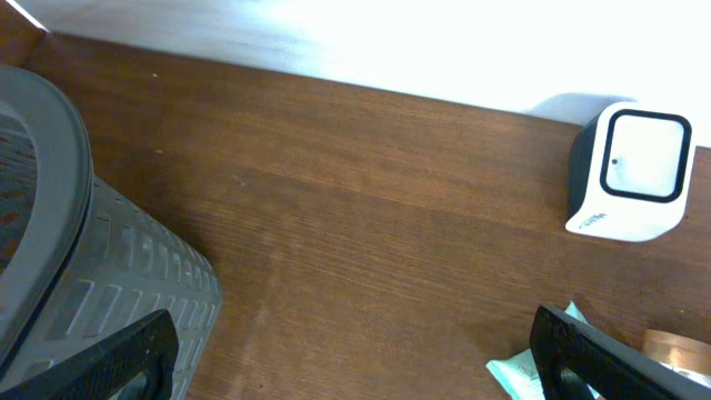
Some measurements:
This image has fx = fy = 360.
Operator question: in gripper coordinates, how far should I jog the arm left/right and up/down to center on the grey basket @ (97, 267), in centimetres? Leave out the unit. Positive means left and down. (13.0, 3.7)
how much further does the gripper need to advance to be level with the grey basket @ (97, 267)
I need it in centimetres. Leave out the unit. 7.6
